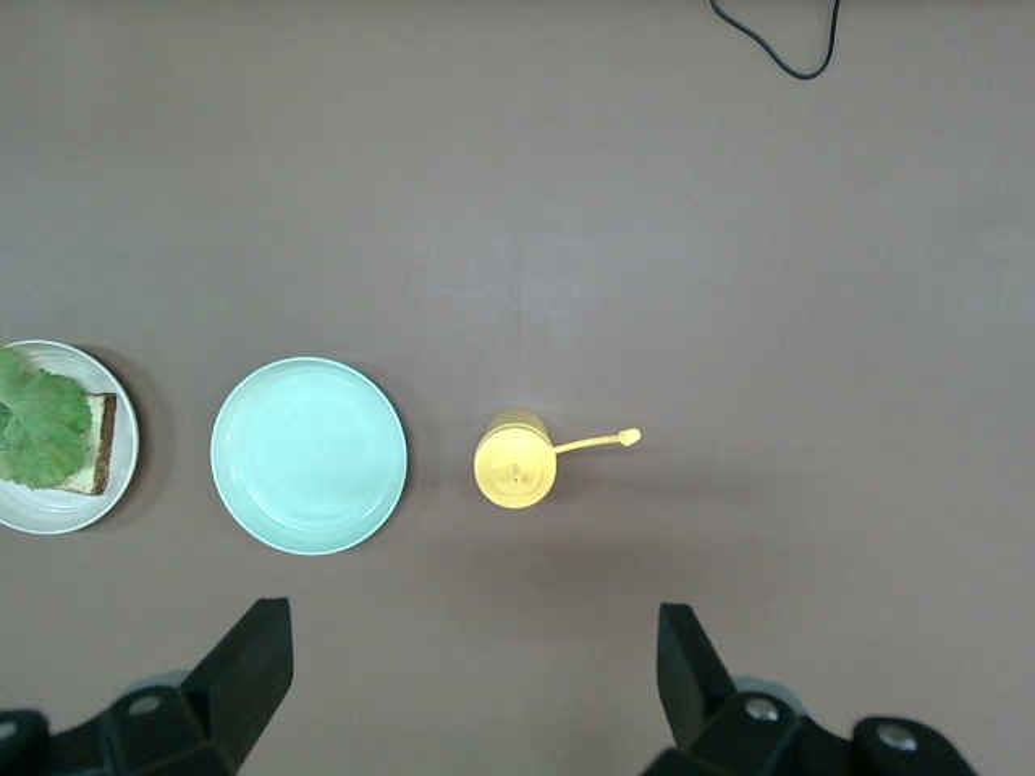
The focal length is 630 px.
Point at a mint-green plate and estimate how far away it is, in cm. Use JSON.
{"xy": [308, 435], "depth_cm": 63.6}
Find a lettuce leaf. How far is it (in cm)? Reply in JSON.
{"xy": [44, 411], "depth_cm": 61.9}
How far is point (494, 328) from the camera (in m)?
0.627
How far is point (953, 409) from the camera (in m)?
0.613
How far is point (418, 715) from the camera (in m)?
0.658
